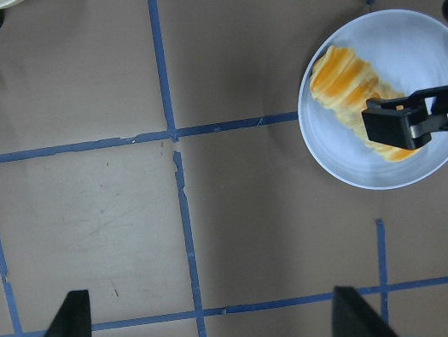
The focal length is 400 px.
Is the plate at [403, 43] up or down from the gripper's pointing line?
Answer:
Up
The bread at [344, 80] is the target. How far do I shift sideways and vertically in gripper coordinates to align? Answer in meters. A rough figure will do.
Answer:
0.16 meters right, then 0.11 meters up
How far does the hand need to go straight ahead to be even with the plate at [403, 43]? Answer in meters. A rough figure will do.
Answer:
Approximately 0.31 meters
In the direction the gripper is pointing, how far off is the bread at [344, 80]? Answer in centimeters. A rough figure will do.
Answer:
Approximately 27 centimeters
